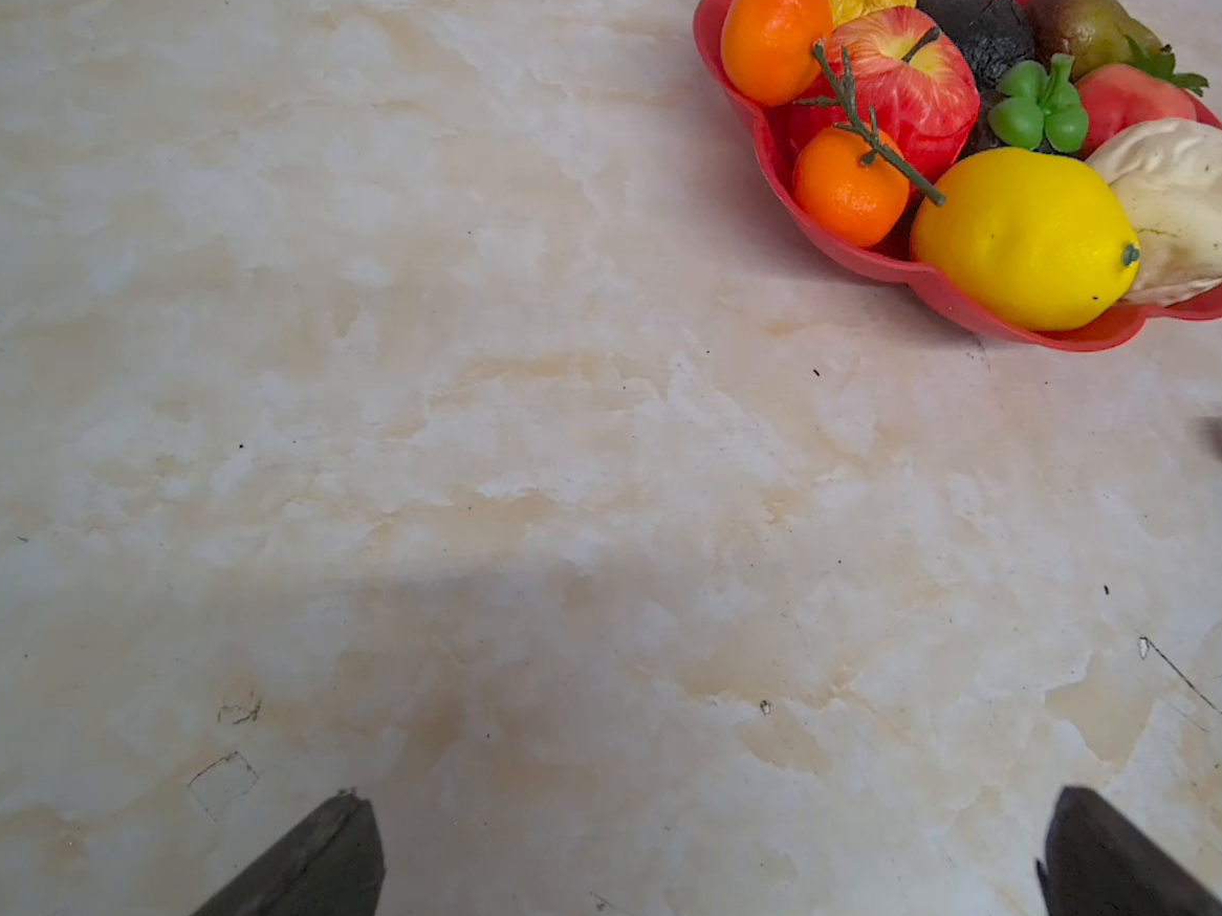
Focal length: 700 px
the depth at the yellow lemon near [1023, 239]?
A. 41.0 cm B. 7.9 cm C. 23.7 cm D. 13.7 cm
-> C
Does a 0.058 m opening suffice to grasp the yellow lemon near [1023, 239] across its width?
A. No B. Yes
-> A
